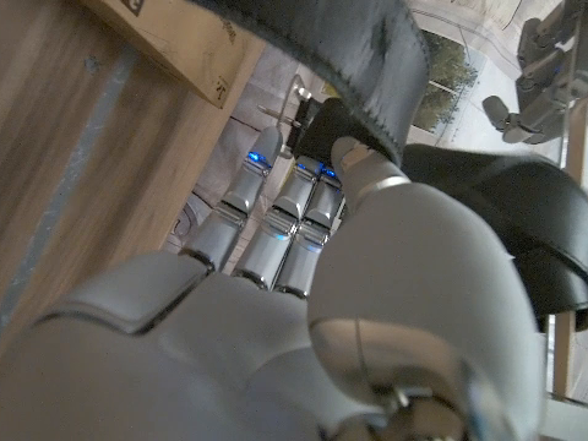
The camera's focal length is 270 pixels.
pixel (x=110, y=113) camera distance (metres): 0.30
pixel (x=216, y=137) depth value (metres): 0.54
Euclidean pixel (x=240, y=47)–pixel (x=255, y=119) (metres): 0.21
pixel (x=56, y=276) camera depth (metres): 0.33
